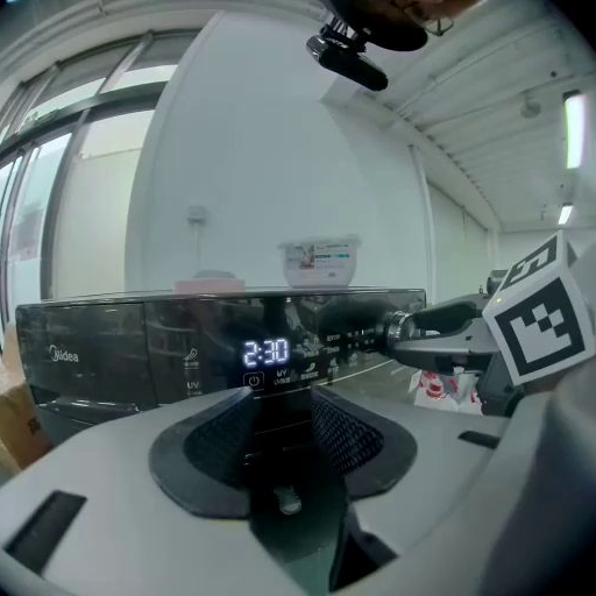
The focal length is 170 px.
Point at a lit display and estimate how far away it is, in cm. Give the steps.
Position in the image: (265, 353)
Endpoints: (243, 355), (289, 350)
Size in the image = sqrt((289 - 243)**2 + (355 - 350)**2) = 46 px
True size ~ 4.1 cm
Depth = focal length * true size / size in the image = 170 * 4.1 / 46 = 15.2 cm
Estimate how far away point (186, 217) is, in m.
0.805
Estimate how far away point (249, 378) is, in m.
0.144
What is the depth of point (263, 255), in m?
0.938
